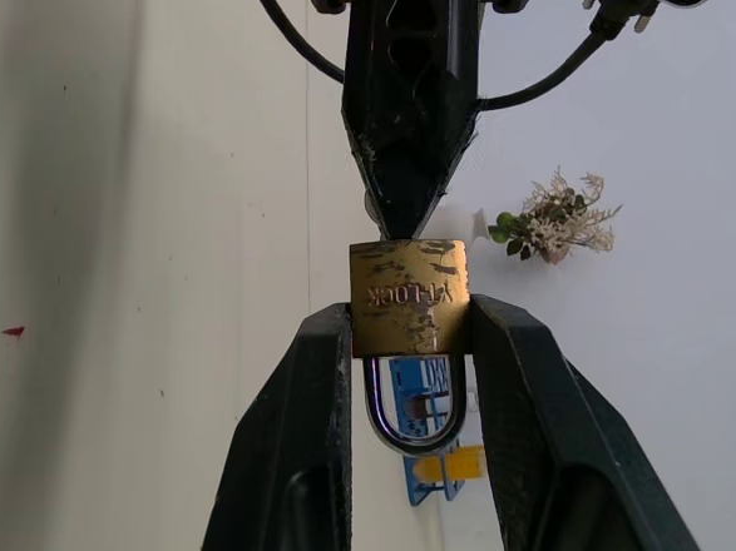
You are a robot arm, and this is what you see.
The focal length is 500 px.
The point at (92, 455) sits 154 mm from the camera.
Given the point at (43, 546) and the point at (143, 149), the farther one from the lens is the point at (143, 149).
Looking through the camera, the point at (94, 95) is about 184 mm away.
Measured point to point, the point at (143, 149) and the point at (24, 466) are 130 mm apart.
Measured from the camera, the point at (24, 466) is 131 mm away.
